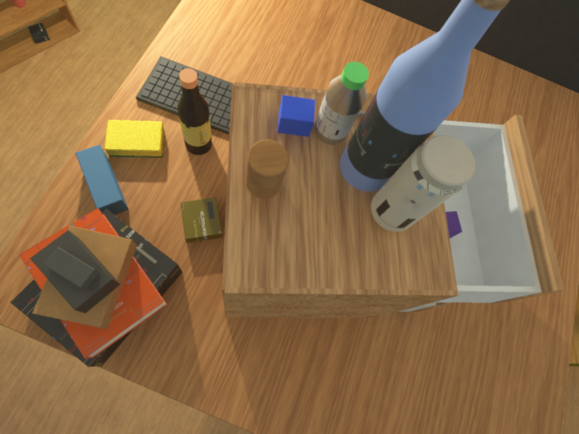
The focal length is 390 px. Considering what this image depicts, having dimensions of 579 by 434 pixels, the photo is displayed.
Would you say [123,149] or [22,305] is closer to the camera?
[22,305]

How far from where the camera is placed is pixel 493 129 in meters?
0.66

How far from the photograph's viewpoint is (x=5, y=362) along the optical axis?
145.7 cm

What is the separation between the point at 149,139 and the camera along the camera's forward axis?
841mm

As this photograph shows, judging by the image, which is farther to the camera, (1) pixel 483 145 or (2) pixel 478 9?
(1) pixel 483 145

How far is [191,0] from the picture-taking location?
3.359 feet

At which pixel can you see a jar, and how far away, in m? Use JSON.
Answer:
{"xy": [423, 182], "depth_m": 0.403}

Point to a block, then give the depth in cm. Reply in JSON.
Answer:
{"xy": [296, 116], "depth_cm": 52.3}

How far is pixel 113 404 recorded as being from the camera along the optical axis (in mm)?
1461

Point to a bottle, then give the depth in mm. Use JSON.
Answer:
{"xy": [194, 115], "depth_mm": 742}

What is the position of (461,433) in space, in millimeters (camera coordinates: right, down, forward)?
(334, 422, 762)

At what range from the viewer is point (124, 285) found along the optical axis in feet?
2.16

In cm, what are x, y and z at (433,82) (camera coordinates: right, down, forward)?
(12.8, -12.0, 34.9)

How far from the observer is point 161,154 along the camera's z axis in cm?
85.5

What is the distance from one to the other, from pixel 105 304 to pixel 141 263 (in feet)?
0.38

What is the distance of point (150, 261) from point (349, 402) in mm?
462

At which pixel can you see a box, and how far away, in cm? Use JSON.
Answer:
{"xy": [200, 220], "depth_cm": 80.0}

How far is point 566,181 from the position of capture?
3.277 ft

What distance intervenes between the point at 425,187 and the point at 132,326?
1.725ft

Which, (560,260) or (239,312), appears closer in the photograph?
(239,312)

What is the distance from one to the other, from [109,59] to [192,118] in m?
1.52
